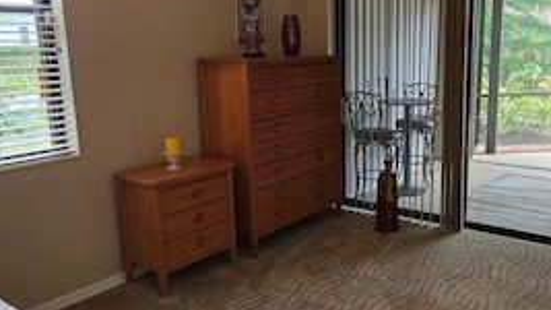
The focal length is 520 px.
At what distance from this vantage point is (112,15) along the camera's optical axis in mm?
2994

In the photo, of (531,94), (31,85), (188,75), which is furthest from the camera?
(531,94)

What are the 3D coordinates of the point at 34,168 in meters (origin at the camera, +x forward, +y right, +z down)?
(2.82, -1.17, 0.07)

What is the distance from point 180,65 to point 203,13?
1.24ft

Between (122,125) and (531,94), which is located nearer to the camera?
(122,125)

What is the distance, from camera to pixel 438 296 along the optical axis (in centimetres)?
278

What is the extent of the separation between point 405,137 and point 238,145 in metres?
1.44

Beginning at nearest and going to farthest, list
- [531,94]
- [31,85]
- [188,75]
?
1. [31,85]
2. [188,75]
3. [531,94]

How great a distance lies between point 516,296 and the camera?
8.87 ft

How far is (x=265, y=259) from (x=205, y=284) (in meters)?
0.48

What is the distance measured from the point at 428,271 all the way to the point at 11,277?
2.24 metres

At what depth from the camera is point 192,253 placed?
3.13 meters

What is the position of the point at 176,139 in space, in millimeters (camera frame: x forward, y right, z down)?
(3239, -559, -94)

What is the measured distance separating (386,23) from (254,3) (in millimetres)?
1003

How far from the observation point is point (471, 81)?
357 centimetres

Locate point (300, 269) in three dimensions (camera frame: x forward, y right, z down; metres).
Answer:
(3.25, 0.18, 0.71)

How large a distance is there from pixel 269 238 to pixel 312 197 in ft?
1.50

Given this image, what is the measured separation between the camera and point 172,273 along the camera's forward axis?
3.27 metres

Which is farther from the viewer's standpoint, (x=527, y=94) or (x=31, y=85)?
(x=527, y=94)

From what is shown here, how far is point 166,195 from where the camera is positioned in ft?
9.74

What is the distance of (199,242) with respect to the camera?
3.15 m

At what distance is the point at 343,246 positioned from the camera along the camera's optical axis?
358 cm

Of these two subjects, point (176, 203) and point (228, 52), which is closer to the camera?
point (176, 203)
